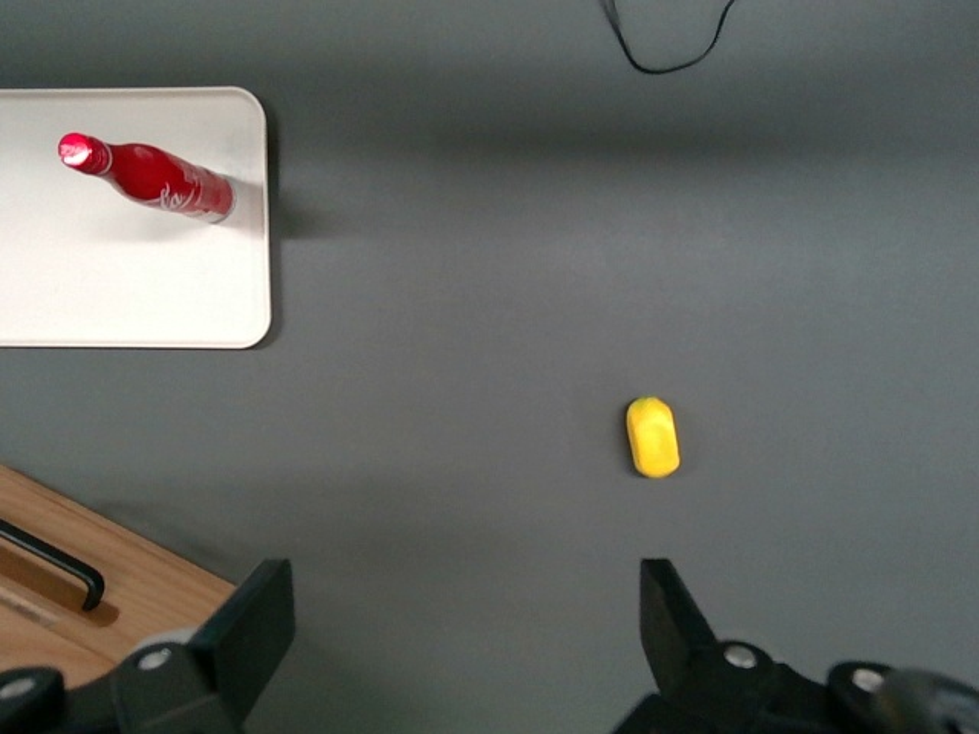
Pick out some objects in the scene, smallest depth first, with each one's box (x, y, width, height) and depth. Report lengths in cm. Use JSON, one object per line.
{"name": "red bottle", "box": [58, 133, 178, 90], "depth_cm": 48.9}
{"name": "wooden drawer box", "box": [0, 466, 234, 221], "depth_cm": 58.5}
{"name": "white tray", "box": [0, 87, 271, 262], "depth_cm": 63.0}

